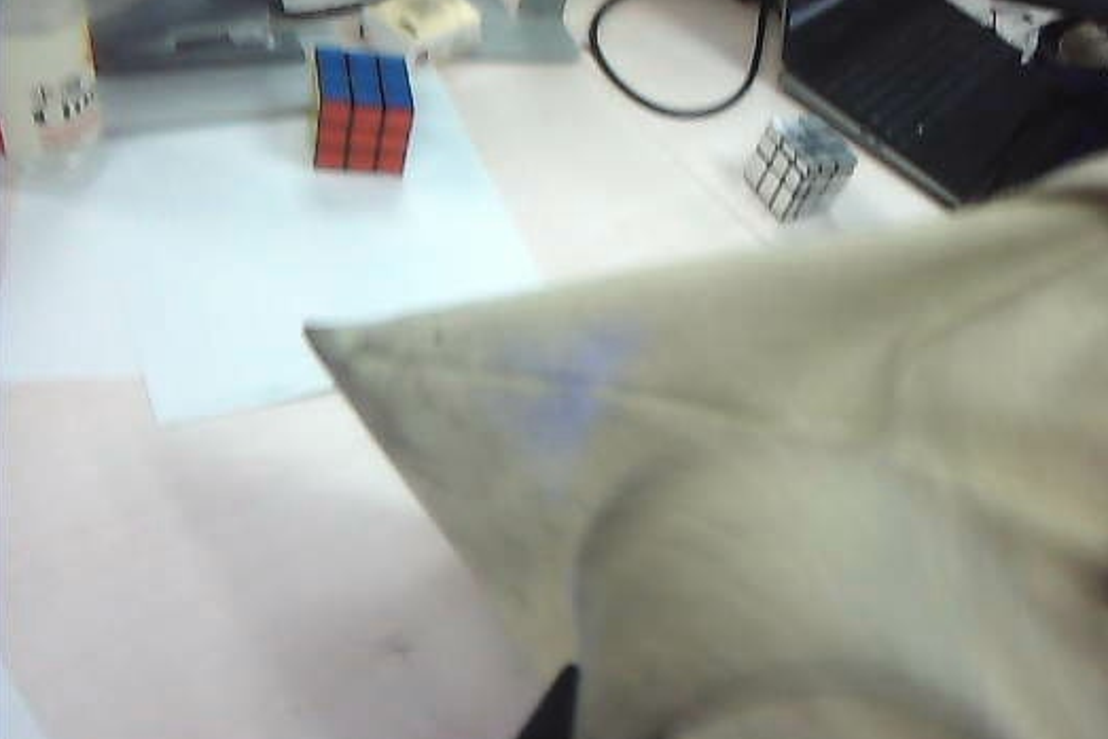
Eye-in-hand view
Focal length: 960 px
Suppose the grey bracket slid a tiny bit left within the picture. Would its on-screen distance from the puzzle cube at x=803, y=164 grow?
yes
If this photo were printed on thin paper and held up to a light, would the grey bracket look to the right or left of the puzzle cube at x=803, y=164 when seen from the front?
left
